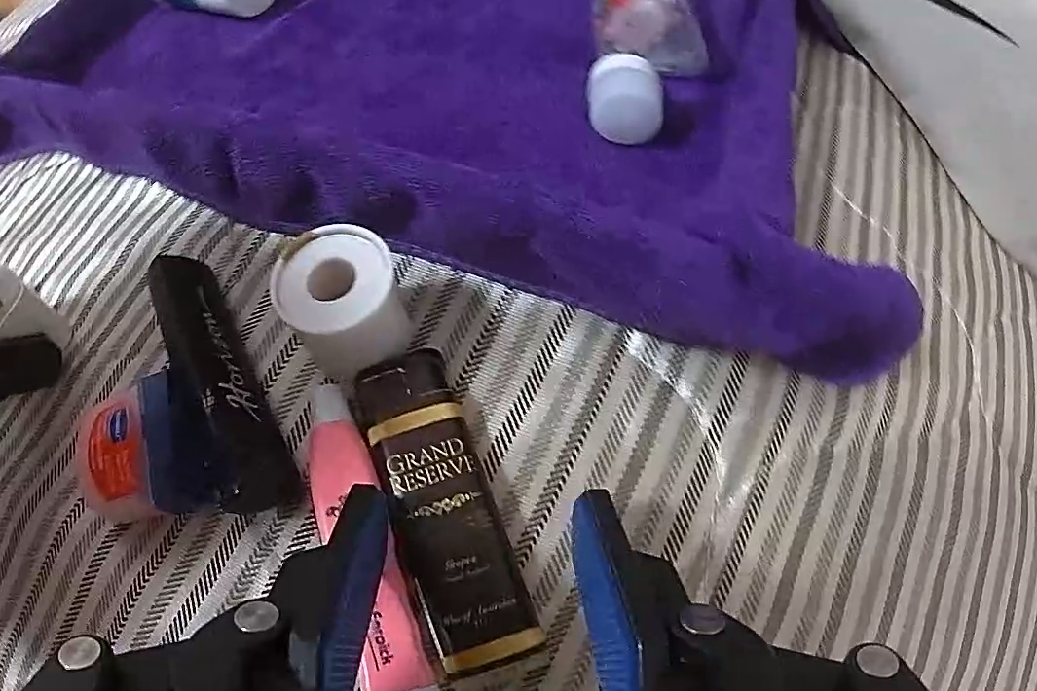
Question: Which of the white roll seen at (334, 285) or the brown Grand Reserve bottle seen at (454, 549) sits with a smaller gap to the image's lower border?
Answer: The brown Grand Reserve bottle.

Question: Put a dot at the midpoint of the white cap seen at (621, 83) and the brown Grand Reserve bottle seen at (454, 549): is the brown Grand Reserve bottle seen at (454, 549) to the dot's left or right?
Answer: Left.

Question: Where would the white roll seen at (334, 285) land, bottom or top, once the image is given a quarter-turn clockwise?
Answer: Top.

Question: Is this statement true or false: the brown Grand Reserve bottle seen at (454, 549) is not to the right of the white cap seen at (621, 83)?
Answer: True.

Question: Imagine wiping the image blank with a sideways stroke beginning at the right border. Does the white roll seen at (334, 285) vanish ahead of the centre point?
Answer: No.

